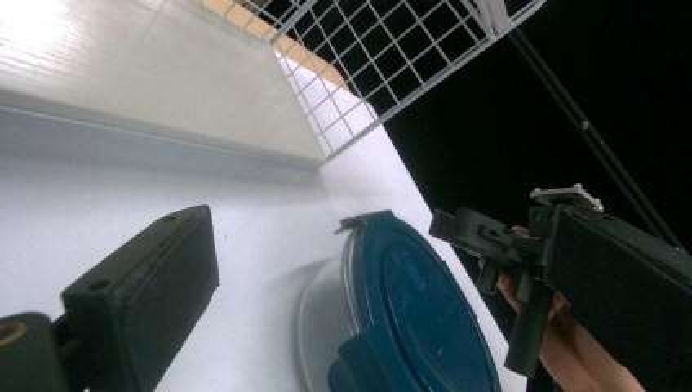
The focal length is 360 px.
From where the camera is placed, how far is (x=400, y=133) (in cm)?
134.6

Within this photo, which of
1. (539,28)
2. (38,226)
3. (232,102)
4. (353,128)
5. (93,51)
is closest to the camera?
(38,226)

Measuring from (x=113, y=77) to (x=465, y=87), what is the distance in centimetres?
121.6

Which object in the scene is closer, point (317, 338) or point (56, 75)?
point (56, 75)

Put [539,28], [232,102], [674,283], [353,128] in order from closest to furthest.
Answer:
[674,283] → [232,102] → [353,128] → [539,28]

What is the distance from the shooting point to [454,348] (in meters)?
0.214

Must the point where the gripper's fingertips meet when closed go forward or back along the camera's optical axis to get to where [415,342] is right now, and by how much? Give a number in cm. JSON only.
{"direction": "forward", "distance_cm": 6.6}

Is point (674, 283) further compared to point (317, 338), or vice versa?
point (317, 338)

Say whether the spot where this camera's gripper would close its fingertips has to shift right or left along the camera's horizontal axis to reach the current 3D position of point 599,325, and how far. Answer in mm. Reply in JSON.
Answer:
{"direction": "right", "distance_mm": 46}

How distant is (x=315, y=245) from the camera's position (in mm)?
278

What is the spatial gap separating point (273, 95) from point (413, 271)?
0.659 feet

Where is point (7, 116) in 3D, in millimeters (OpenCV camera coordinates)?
(-140, -33, 145)

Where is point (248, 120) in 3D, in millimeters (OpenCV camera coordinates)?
(-74, -58, 267)

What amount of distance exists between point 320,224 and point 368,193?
0.429ft

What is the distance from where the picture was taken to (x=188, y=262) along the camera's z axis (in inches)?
2.89

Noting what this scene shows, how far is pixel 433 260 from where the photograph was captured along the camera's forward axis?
255 millimetres

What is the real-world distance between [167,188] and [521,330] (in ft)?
0.966

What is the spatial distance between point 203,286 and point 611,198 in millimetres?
1283

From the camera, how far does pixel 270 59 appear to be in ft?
1.162

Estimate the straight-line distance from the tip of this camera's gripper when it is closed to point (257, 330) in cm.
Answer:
11.7

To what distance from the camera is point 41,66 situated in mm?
157

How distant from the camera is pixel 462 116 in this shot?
123.9 centimetres

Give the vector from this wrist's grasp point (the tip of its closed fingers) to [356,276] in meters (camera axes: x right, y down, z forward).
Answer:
(-0.005, 0.033, 0.063)

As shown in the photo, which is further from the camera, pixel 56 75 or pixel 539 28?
pixel 539 28

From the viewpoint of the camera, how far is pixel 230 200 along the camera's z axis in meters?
0.226

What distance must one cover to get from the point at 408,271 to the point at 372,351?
0.256 feet

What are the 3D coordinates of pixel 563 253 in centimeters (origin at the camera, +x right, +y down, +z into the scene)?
(5.4, 1.4, 8.7)
